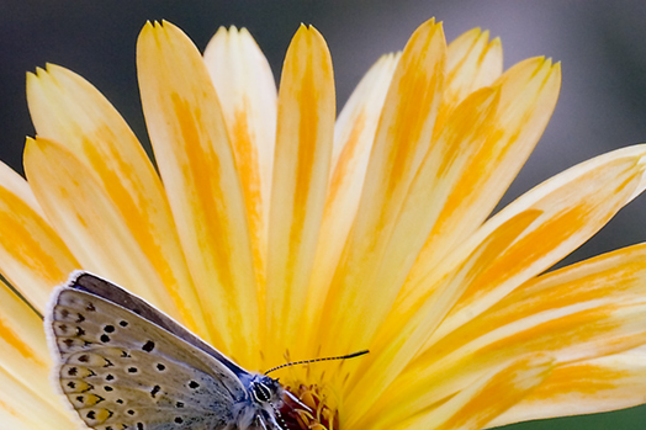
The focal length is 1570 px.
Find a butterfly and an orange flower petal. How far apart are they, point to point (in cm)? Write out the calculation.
Butterfly: at (153, 375), depth ~ 10.1 cm
Orange flower petal: at (201, 185), depth ~ 10.4 cm
Gap in the image plane ~ 1.3 cm
Depth gap = 10.4 - 10.1 = 0.3 cm
Distance = sqrt(gap in the image plane**2 + depth gap**2) = sqrt(1.3**2 + 0.3**2) = 1.3 cm
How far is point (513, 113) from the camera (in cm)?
9.4
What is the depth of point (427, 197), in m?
0.09
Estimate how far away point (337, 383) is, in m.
0.11
